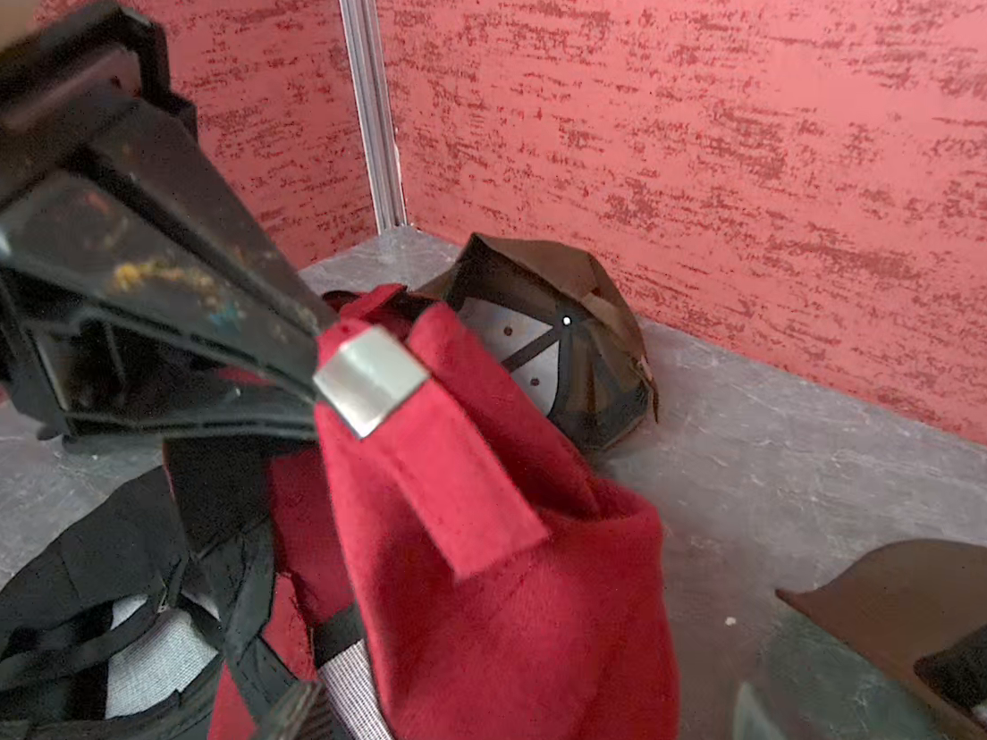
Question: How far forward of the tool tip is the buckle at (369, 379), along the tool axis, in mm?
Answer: 47 mm.

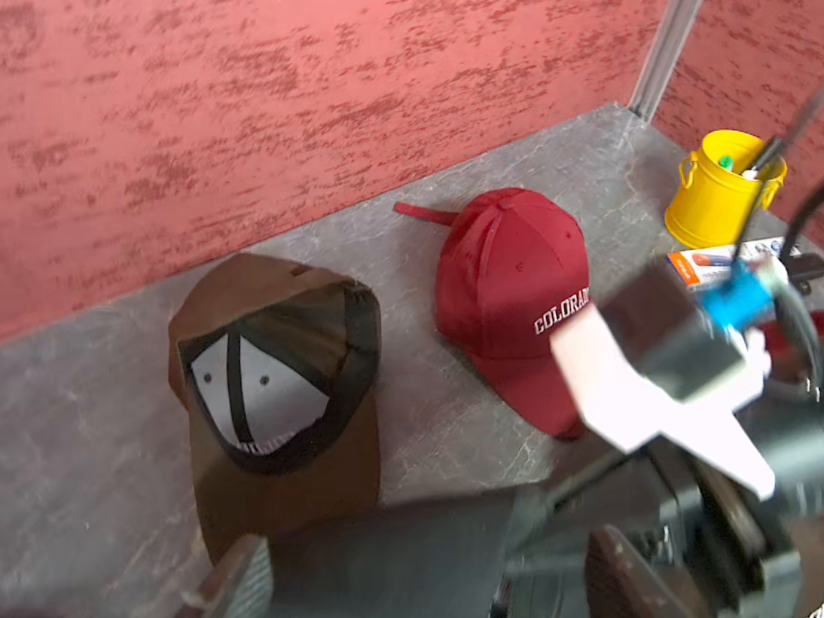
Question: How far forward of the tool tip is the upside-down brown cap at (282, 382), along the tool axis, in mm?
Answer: 340 mm.

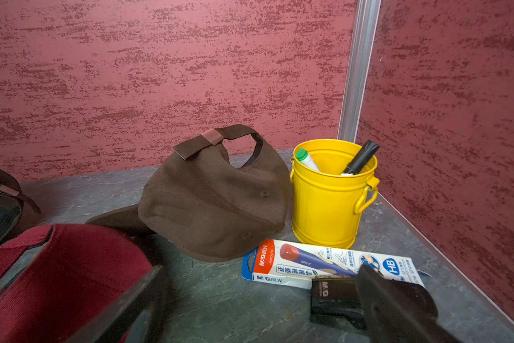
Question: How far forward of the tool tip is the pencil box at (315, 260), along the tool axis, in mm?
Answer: 101 mm.

